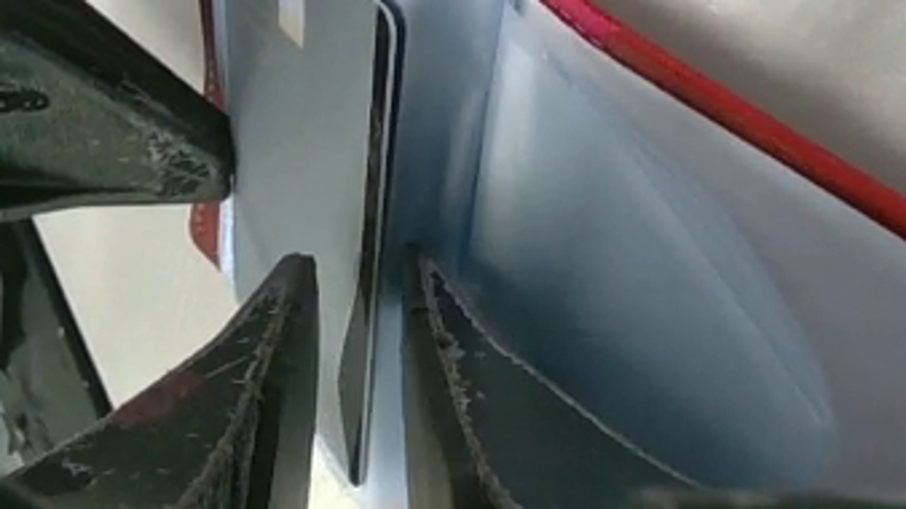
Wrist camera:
In photo terms, if a rope tied to the grey credit card located at 312,44 is pulled leftwards, does the grey credit card located at 312,44 move away from the centre or toward the centre?
a: away from the centre
b: toward the centre
a
If this photo were printed as a transparency, would the card holder located at 751,309 appear on the left or right when viewed face-down?
a: left
b: right
a
Suppose a half-photo thumbnail must include the part of the card holder located at 751,309. Which half, left or right, should it show?
a: left
b: right
b
Hit the grey credit card located at 312,44 from its left side, as seen in the image: would it move toward the picture's middle?
a: no
b: yes
b
